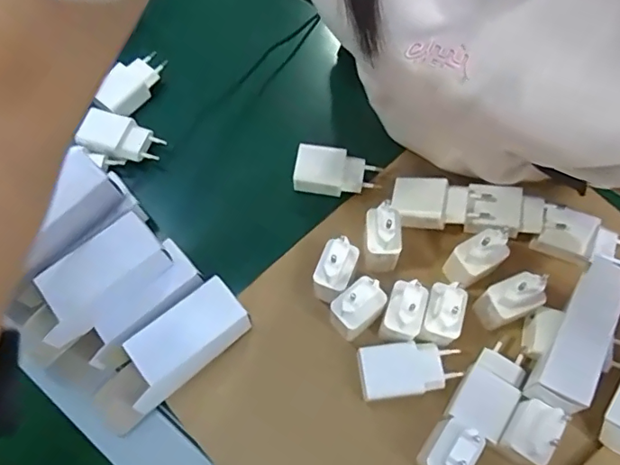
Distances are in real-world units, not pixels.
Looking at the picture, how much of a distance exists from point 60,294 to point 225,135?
0.838ft

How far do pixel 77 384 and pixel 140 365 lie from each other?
0.223 ft

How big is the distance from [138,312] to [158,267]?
38 millimetres

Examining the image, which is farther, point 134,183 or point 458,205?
point 134,183

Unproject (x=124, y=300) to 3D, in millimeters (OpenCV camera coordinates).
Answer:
(-144, 53, 395)

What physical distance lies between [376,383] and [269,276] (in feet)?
0.416

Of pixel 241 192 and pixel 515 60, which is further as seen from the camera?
pixel 241 192

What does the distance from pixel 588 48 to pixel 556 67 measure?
1.6cm

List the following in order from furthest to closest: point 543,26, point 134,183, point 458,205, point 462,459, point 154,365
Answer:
point 134,183 → point 458,205 → point 154,365 → point 462,459 → point 543,26

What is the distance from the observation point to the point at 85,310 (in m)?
0.383

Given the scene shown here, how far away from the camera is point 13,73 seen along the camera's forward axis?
0.257m

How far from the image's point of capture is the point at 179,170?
543 mm

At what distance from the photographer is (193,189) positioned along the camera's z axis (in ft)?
1.825

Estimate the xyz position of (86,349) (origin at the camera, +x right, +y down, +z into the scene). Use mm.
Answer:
(-176, 92, 402)

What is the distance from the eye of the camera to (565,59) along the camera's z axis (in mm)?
209

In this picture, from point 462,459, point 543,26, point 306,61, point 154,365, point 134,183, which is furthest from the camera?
point 306,61

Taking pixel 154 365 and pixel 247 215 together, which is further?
pixel 247 215

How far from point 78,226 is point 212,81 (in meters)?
0.221

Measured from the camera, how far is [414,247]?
45.3 cm

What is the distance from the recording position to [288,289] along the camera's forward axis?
43.7 centimetres

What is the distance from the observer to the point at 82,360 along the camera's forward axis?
1.328 feet

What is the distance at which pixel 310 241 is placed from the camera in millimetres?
453

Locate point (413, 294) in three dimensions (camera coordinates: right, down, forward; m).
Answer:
(0.074, 0.044, 0.371)
